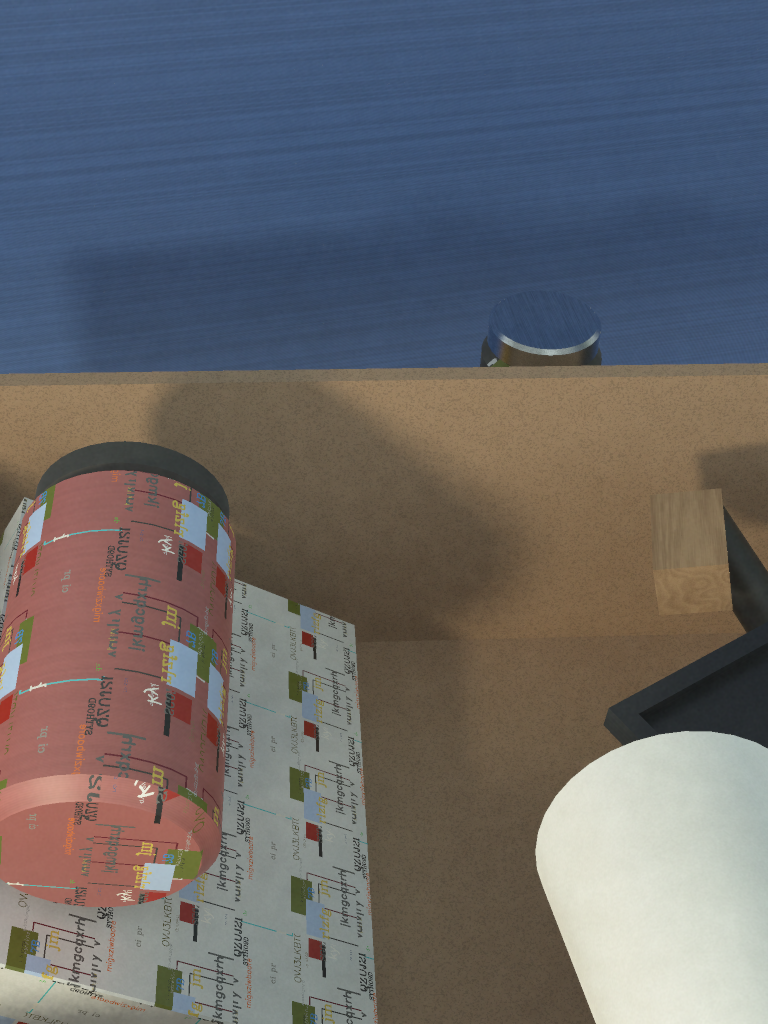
1. Could you tell me the width of the block at 690,552?
3.0 cm.
2. How long is the block at 690,552, as best you can tell?
5.3 cm.
3. closer one? the jar at 116,678 / the block at 690,552
The jar.
